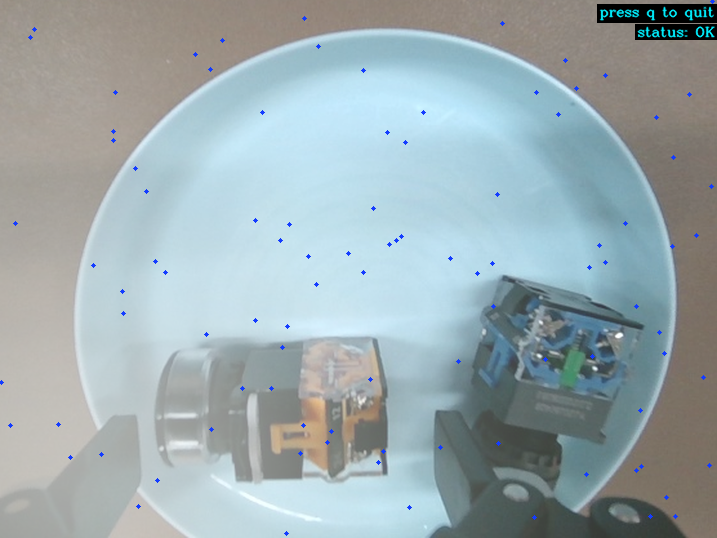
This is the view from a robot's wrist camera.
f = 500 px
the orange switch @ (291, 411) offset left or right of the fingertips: 0.1 inches to the right.
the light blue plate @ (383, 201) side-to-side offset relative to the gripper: 1.2 inches to the right.
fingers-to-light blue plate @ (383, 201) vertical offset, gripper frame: 2.9 inches up.
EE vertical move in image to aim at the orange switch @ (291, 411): Up.
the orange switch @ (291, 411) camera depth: 5.4 inches.
